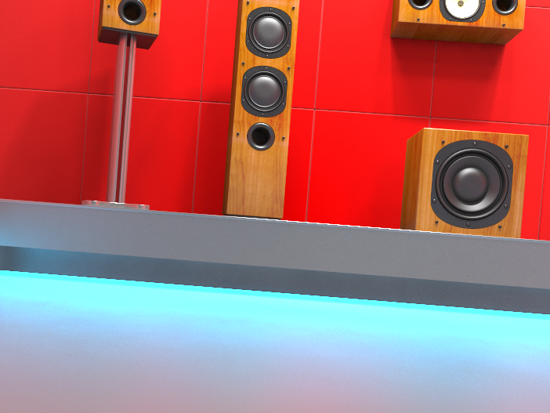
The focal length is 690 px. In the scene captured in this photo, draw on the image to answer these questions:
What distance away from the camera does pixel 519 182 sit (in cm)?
240

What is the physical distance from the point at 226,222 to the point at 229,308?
43 cm

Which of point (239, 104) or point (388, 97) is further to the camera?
point (388, 97)

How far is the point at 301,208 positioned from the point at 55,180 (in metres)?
1.09

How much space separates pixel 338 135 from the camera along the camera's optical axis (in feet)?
9.96

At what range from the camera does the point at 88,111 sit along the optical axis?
10.1 feet

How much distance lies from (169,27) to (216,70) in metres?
0.28

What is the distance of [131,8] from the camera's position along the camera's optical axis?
259 centimetres

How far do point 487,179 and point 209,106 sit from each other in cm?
125

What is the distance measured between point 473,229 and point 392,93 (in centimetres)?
87

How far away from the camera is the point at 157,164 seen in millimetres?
3054

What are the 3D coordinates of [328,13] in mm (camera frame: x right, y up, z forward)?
(232, 834, 3054)

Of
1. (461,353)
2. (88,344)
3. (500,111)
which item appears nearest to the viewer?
(88,344)

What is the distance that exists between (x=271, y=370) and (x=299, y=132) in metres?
2.01

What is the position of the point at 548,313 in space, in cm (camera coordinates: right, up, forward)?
(95, -37, 241)

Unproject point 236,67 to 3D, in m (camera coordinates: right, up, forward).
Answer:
(-0.14, 0.50, 2.55)

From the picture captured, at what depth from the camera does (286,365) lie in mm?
1171

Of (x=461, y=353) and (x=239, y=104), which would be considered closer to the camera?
(x=461, y=353)

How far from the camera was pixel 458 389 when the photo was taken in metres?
1.09

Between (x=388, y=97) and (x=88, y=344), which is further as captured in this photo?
(x=388, y=97)

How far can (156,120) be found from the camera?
306 centimetres

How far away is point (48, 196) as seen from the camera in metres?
3.06

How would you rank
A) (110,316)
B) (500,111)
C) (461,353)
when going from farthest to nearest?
(500,111) → (110,316) → (461,353)
